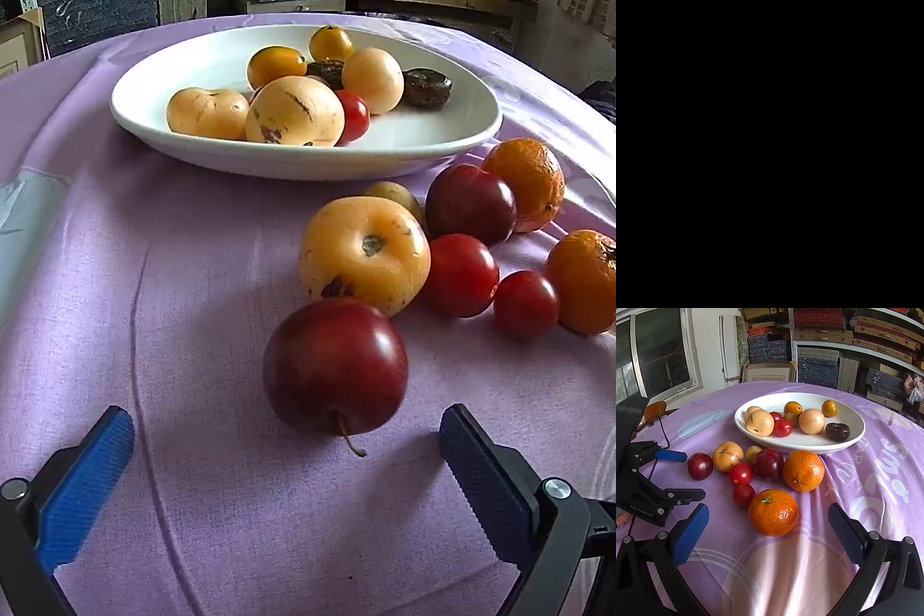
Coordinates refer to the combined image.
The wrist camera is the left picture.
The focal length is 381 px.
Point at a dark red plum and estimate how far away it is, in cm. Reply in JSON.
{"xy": [335, 367], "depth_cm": 9.1}
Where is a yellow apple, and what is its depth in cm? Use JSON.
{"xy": [364, 252], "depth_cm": 11.5}
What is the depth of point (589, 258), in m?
0.12
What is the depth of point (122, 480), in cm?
10.2
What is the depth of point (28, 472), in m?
0.10
